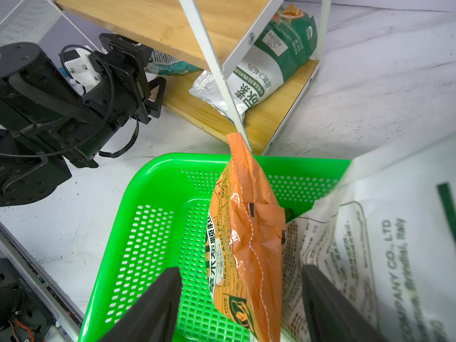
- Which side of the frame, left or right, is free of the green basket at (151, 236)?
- Right
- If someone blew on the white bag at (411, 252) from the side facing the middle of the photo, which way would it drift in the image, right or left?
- Right
